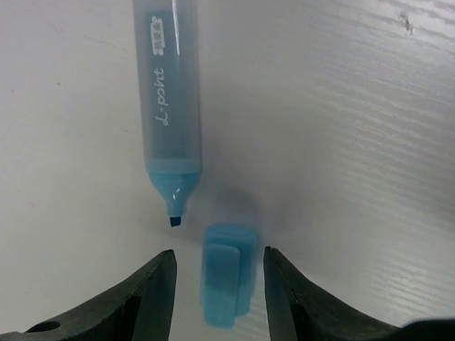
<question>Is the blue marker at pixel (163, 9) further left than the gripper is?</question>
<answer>Yes.</answer>
